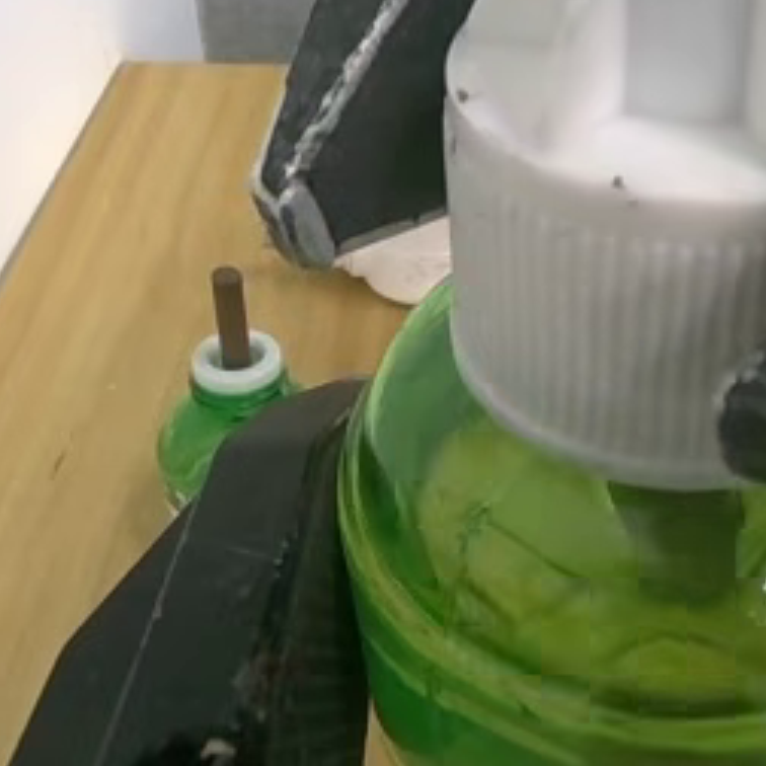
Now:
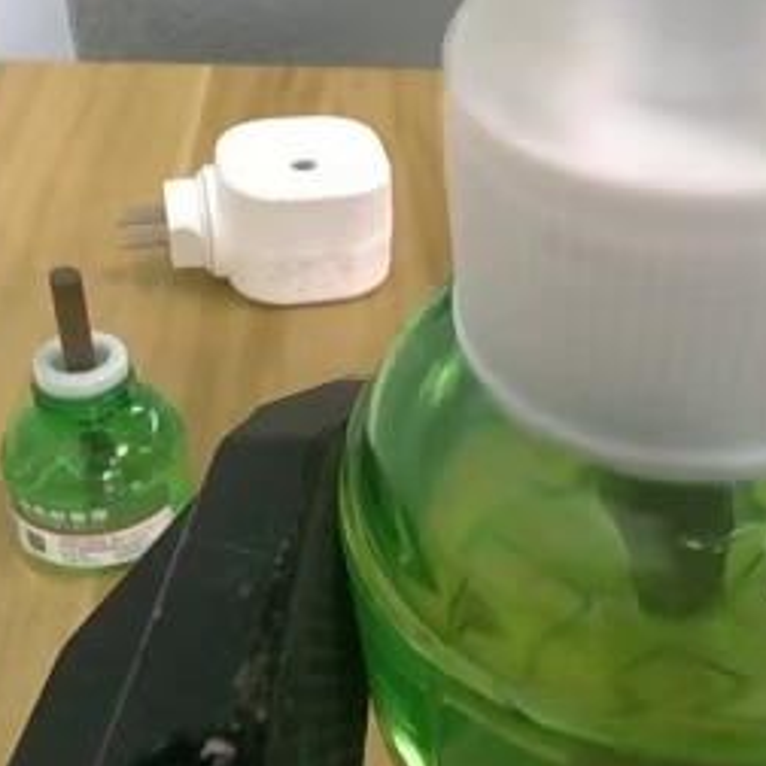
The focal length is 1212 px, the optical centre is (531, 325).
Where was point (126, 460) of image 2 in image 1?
hidden
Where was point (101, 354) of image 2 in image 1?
[257, 351]
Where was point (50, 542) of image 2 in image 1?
hidden
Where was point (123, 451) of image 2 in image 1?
hidden
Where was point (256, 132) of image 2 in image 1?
hidden
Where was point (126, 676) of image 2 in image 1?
on the gripper
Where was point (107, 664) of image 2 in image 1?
on the gripper
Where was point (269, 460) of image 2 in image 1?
on the gripper
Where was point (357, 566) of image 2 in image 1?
on the gripper
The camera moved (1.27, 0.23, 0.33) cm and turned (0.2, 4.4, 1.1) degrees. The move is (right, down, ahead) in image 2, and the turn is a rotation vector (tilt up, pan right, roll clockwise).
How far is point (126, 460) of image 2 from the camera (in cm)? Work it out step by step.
In image 1: hidden, so can't triangulate
Estimated depth ≈ 28.5 cm
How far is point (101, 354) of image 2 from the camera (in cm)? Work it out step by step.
In image 1: (257, 351)
Lens distortion: small
Corrected for the turn = (257, 351) rotated by (-0.2, -4.4, -1.1) degrees = (158, 362)
Disparity in x = 158 − 101 = 57 px
Pixels from centre = 158 − 531 = -373 px
Depth = (focal length × move right − pixels from centre × move ahead) ÷ disparity = (1212 × 1.27 − (-373) × 0.33) ÷ 57 = (1539.24 − (-123.09)) ÷ 57 = 1662.33 ÷ 57 = 29.2 cm
